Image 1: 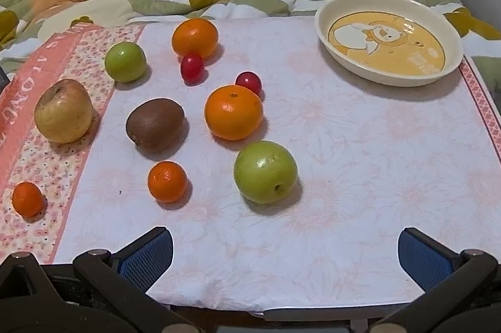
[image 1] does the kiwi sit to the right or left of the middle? left
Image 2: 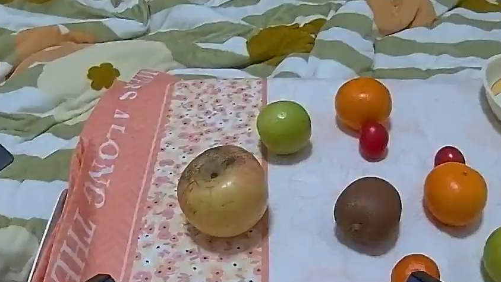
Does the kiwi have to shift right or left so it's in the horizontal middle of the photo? left
